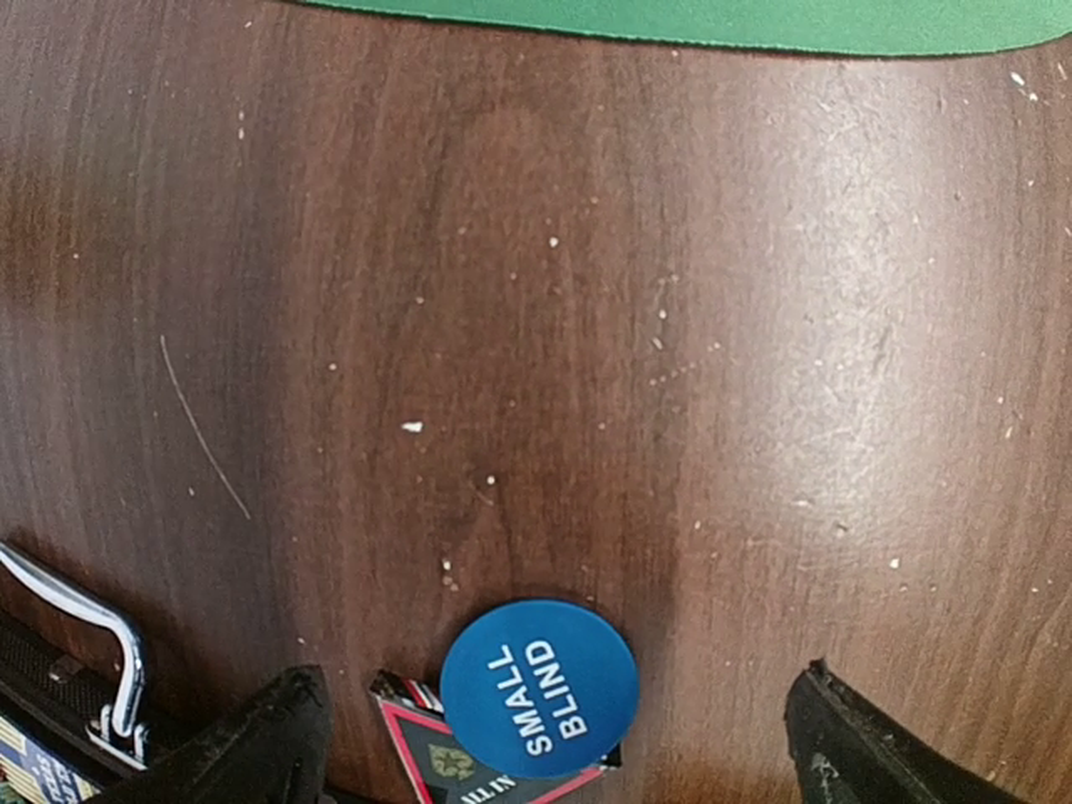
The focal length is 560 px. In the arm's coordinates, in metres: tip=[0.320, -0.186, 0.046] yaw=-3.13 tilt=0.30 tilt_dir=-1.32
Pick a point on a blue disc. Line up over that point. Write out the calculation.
Blue disc: at (536, 687)
Where the gripper would land: (569, 621)
Gap right in the image ≈ -0.007 m
Gap up in the image ≈ -0.017 m
Image right, in the arm's axes = (cos(yaw), sin(yaw)) = (cos(-3.13), sin(-3.13)) = (-1.000, -0.012)
Image up, in the arm's axes = (-sin(yaw), cos(yaw)) = (0.012, -1.000)
Move = gap right × image right + gap up × image up = -0.007 × (-1.000, -0.012) + (-0.017) × (0.012, -1.000) = (0.007, 0.017) m
Goal = tip + move = (0.320, -0.186) + (0.007, 0.017) = (0.327, -0.169) m
Length of the move = √(0.007² + 0.017²) = 0.018 m
Lined up before the move (within 0.02 m)? 0.018 < 0.02, so yes
